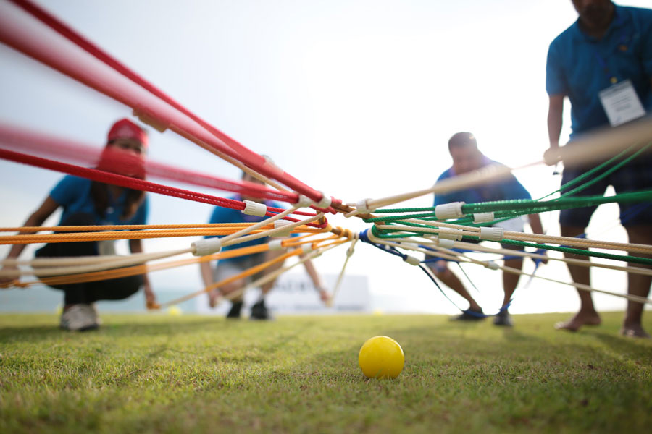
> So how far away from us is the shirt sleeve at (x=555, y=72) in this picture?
Roughly 6.1 feet.
